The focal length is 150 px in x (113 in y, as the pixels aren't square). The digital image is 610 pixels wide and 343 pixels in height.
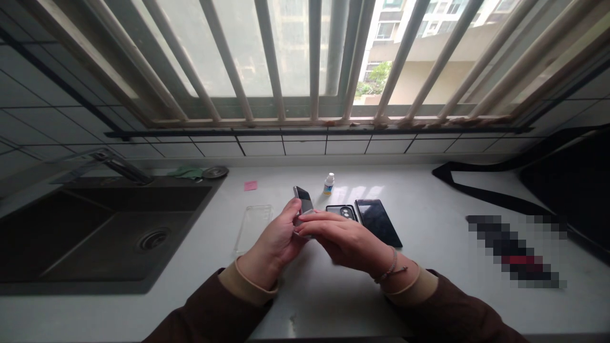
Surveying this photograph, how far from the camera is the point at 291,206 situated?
294 mm

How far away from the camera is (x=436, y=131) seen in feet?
1.65

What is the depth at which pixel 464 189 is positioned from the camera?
487 mm

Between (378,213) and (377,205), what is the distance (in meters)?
0.03

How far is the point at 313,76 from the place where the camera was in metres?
0.37

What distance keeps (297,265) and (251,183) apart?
33.6 cm

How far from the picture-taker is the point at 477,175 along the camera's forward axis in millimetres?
519

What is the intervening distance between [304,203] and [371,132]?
370mm

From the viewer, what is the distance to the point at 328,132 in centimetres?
49.6

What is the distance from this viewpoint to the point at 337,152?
0.57 metres

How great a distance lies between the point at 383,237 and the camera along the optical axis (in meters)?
0.35

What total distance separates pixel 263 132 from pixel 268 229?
0.39 metres

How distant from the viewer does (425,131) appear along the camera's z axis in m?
0.50

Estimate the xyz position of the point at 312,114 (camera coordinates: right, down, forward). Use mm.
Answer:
(10, -234, 465)

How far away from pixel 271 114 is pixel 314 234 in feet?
1.48

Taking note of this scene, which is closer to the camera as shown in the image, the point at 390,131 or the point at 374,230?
the point at 374,230

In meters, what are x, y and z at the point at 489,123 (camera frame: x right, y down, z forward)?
(0.561, -0.201, 0.477)

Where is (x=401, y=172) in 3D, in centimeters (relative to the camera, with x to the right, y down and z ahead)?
(33.9, 0.2, 56.4)

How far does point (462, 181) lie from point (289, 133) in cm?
59.4
